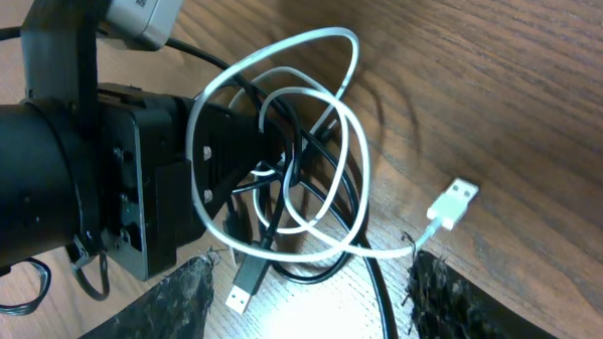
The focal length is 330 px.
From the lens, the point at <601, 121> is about 0.147 metres away.
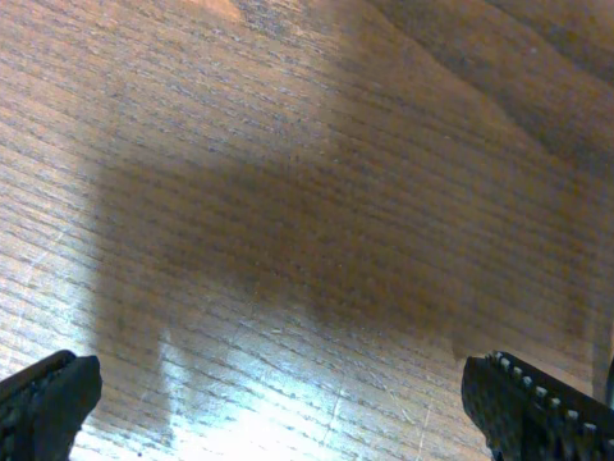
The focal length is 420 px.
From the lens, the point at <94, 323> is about 0.103 metres away.
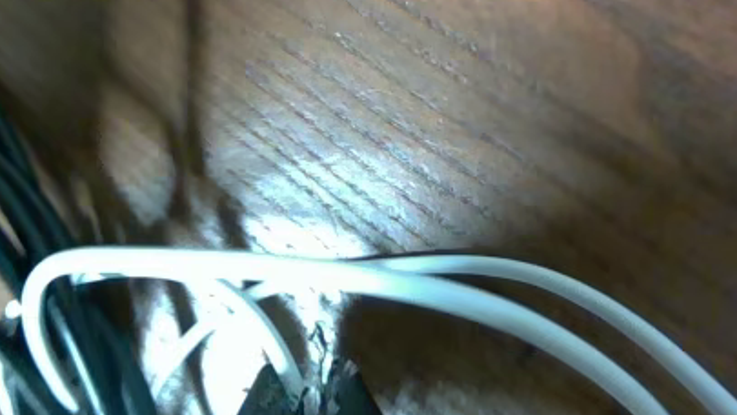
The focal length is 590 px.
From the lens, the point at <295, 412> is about 0.076 metres away.
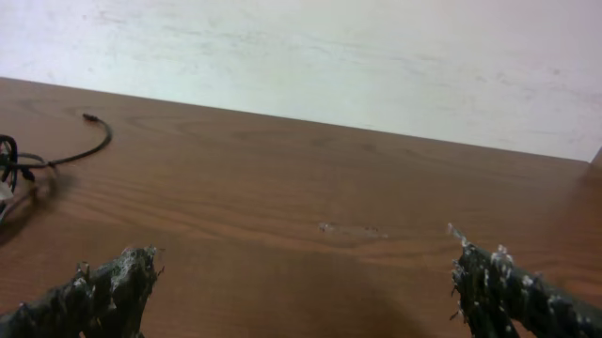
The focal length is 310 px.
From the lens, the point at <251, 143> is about 0.500 metres away.
